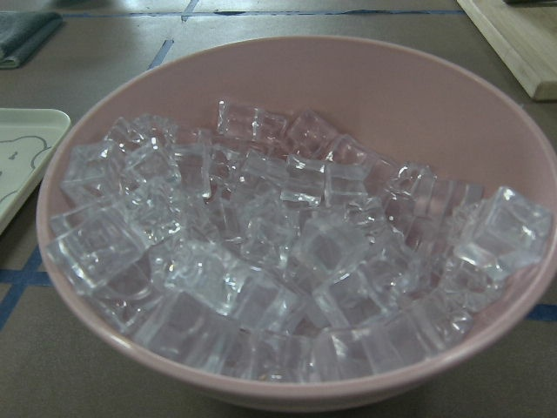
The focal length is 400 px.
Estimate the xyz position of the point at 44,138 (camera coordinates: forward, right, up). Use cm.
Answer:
(33.7, -19.5, 6.0)

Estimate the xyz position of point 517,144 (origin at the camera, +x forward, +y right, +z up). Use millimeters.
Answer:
(175, 103, 29)

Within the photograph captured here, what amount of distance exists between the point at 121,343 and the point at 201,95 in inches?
6.26

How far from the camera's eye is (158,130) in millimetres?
205

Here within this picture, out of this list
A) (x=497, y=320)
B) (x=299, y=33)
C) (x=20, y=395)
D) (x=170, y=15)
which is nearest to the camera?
(x=497, y=320)

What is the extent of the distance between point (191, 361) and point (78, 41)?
47.6 centimetres

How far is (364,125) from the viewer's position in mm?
247

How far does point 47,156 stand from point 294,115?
0.642 ft

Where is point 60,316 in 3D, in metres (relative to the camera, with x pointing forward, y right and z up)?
(0.225, -0.122, -0.059)

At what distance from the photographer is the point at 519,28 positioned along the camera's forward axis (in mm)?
404

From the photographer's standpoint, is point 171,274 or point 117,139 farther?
point 117,139

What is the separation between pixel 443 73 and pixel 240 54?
0.366ft

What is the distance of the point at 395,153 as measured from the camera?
0.793 ft

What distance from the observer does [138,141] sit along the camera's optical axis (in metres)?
0.192

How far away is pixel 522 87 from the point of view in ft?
1.183

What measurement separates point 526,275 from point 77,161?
0.571 feet

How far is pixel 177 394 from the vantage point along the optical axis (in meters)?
0.193

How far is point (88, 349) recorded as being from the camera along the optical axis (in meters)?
0.211

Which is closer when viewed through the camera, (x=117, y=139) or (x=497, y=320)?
(x=497, y=320)

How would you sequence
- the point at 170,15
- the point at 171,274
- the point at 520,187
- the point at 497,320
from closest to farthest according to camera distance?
the point at 497,320 → the point at 171,274 → the point at 520,187 → the point at 170,15

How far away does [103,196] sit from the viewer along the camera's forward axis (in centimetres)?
16.7

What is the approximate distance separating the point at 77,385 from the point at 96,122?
0.128 metres
